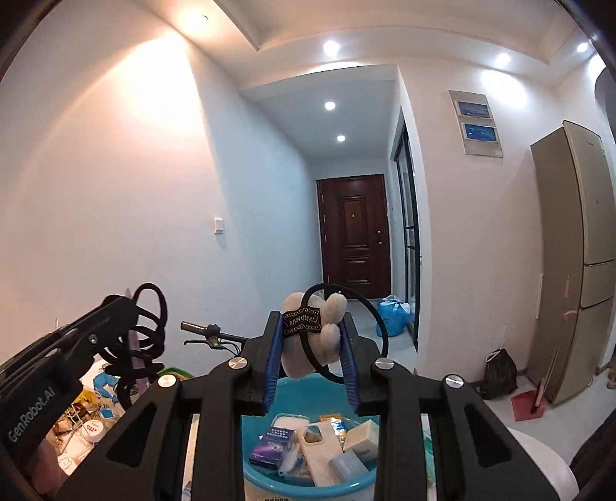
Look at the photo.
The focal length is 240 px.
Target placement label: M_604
(1) how far away is the door at pixel [356, 231] from the camera in this shot
[meters]
Solution: 4.03 metres
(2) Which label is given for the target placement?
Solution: The target placement label is M_604.
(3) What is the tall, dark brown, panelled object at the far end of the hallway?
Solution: It is a closed door.
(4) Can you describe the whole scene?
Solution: The view is of a bright indoor space with white walls, ceiling spotlights and a hallway leading away from the camera. A tall greyish-beige refrigerator stands on the right, with a black bag and a red dustpan on the floor near it. In the foreground, black gripper arms reach over a blue tub filled with small packages and other items.
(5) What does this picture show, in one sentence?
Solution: A black gripper is seen in front of a blue tub of assorted items in a white-walled home interior.
